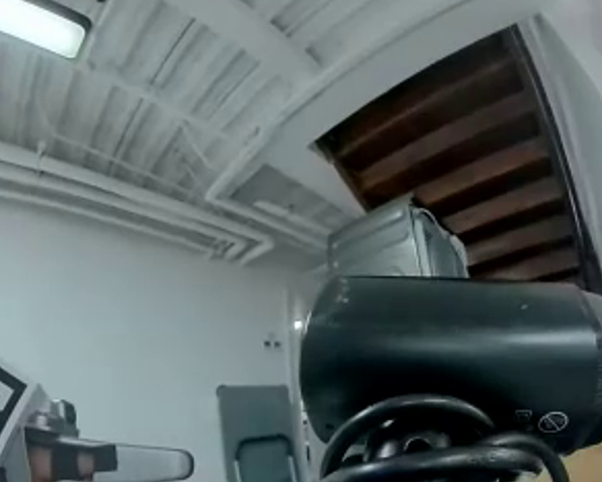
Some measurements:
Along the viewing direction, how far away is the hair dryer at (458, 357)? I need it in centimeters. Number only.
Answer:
8.0
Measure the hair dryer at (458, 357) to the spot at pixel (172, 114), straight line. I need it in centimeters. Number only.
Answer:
221.9
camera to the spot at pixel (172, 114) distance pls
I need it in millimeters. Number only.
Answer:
1973
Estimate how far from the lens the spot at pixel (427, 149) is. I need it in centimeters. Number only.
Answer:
178.2
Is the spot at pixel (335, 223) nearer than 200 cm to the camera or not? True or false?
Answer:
false
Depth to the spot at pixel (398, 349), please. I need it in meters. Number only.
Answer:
0.087
